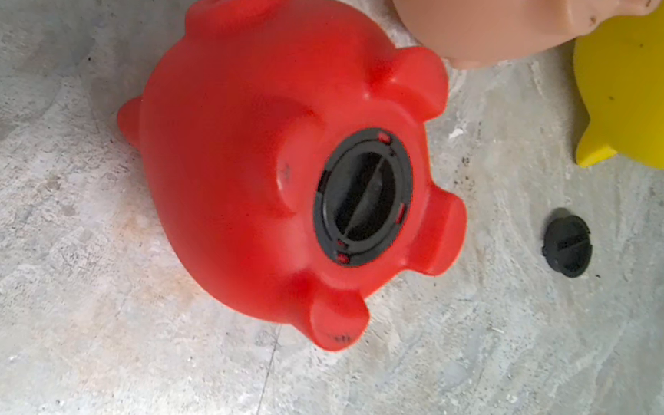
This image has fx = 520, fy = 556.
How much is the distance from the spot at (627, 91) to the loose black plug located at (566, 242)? ~9.7 cm
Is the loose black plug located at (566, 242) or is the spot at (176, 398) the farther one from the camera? the loose black plug located at (566, 242)
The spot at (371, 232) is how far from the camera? ~18.9 cm
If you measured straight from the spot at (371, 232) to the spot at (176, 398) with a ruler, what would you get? ~12.3 cm
